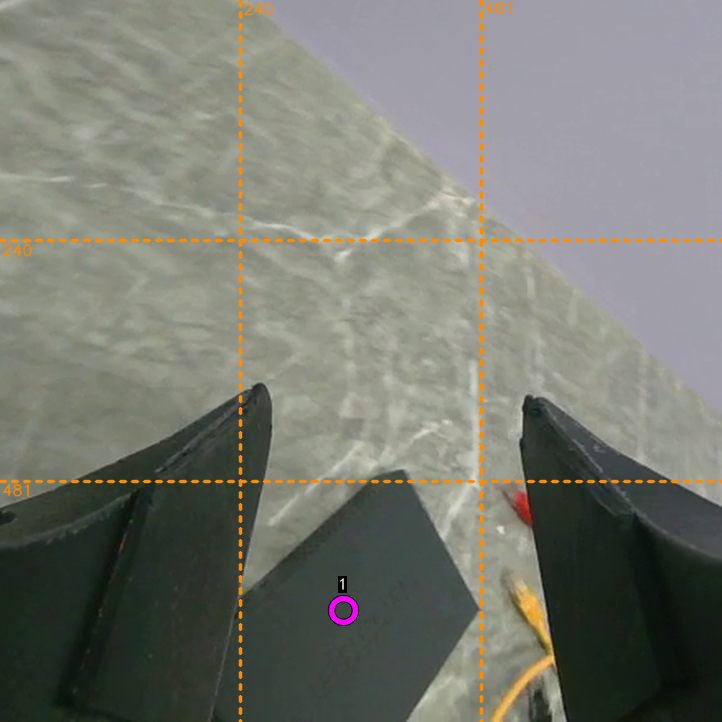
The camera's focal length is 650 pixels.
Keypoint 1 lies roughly 20.7 cm from the fingertips.
